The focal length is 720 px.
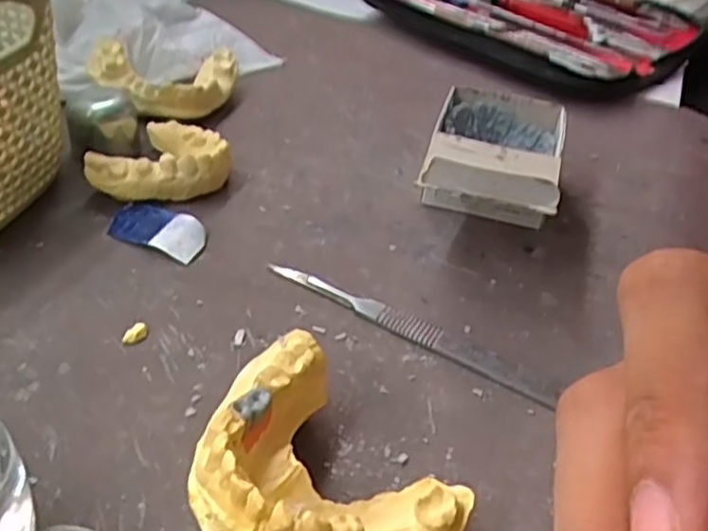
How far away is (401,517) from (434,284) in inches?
4.42

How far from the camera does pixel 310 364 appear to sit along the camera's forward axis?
0.205 m

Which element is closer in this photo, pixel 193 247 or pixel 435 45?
pixel 193 247

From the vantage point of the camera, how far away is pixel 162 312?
254 millimetres

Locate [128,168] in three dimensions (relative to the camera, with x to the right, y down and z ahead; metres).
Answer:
(-0.092, -0.040, 0.294)

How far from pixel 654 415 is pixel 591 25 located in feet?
1.489

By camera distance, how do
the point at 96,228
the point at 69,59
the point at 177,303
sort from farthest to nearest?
the point at 69,59, the point at 96,228, the point at 177,303

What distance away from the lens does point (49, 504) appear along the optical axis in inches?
7.56

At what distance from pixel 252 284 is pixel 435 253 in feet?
0.252

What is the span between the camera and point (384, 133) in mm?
376

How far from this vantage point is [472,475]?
0.700 ft

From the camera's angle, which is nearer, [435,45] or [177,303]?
[177,303]

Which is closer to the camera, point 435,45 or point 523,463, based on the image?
point 523,463

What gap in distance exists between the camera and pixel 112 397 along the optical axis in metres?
0.223

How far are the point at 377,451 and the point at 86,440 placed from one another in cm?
8.5

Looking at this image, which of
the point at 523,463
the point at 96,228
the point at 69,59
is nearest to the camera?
the point at 523,463

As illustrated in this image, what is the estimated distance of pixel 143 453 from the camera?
0.208m

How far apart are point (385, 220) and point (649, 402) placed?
212 mm

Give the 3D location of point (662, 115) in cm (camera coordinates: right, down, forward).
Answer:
(17.8, -8.6, 41.4)

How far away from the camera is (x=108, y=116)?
320mm

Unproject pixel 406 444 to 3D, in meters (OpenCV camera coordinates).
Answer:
(0.016, 0.054, 0.220)

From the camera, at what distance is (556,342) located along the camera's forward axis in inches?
10.26
